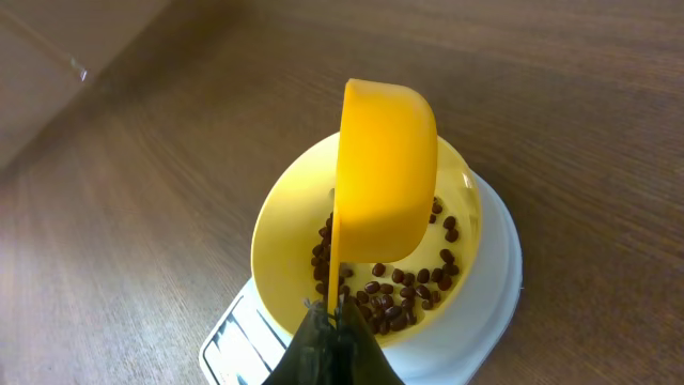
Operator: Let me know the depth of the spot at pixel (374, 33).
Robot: 38.4 cm
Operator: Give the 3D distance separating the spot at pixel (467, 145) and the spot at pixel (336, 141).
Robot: 11.7 cm
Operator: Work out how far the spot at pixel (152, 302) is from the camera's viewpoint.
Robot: 32.7 cm
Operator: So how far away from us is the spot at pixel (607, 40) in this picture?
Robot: 25.6 cm
